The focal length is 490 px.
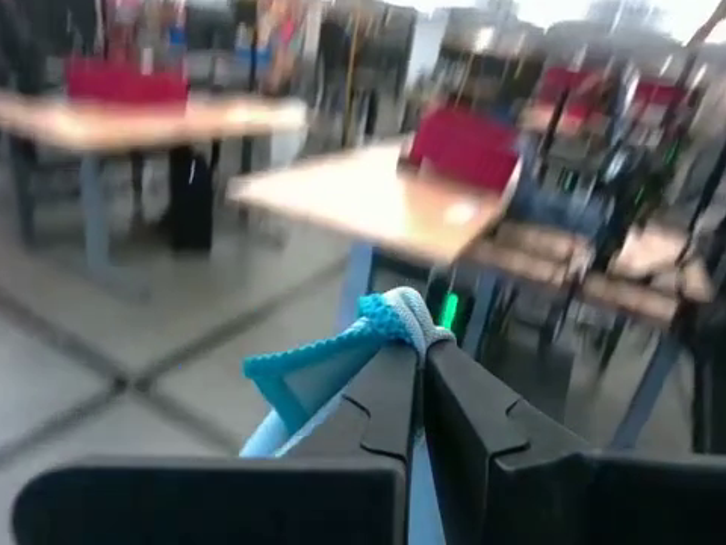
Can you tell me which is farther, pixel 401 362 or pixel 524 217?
pixel 524 217

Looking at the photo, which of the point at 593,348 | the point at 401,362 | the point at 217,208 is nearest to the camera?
the point at 401,362

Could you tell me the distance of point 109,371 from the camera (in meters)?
2.208

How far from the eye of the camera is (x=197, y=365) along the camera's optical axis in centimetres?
233.5

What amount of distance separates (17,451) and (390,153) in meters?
2.028

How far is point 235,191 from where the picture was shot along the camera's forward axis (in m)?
1.591

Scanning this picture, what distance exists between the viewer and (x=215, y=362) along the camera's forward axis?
7.797ft

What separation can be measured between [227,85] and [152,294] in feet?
7.720

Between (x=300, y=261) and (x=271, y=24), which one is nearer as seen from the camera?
(x=300, y=261)

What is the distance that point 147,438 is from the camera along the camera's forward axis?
188.6 cm

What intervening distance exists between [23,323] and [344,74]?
11.430ft

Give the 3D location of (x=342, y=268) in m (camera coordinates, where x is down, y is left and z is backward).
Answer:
(-0.027, 0.145, -3.566)

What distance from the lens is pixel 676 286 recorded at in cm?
149.2

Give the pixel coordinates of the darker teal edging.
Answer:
[288,359]

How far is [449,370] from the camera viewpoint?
8.3cm

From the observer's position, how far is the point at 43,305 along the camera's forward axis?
102.57 inches

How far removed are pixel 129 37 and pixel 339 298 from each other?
98.00 inches

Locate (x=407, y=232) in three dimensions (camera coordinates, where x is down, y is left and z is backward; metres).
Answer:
(-0.120, -0.135, -1.473)
